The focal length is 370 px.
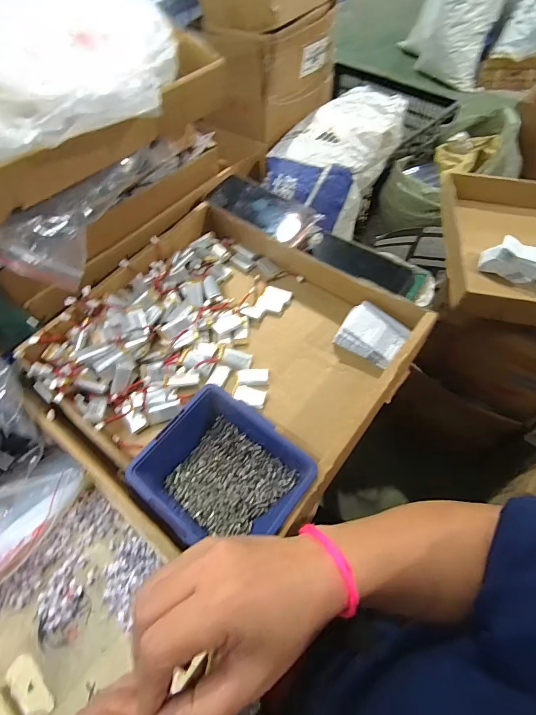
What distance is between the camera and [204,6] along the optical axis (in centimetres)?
103.2

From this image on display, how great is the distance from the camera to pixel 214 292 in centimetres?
51.4

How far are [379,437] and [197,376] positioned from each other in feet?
2.45

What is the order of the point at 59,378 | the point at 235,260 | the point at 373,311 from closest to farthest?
1. the point at 59,378
2. the point at 373,311
3. the point at 235,260

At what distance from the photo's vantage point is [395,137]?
3.826ft

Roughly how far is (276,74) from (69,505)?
1.22m

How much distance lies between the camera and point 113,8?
389 millimetres

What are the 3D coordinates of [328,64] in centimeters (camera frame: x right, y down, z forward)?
(21.0, -102.0, 122.5)

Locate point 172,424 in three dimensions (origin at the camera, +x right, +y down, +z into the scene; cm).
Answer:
(-9.6, 6.6, 36.7)

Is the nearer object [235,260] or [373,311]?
[373,311]

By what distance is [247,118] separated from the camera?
116.6 cm

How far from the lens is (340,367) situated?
45.9cm

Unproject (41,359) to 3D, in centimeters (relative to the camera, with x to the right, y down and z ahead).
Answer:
(-28.1, 0.1, 44.1)

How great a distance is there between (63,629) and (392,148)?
1406mm

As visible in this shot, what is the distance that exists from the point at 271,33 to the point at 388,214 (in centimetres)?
68.3

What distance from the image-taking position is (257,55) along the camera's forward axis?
3.231 ft

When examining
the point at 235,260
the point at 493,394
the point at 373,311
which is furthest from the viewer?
the point at 493,394

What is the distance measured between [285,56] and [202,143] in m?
0.75

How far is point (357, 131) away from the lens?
1084mm

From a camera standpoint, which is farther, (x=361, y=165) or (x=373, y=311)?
(x=361, y=165)

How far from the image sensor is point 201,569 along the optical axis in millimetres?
196

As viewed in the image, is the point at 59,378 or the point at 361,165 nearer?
the point at 59,378

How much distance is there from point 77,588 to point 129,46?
1.859 ft
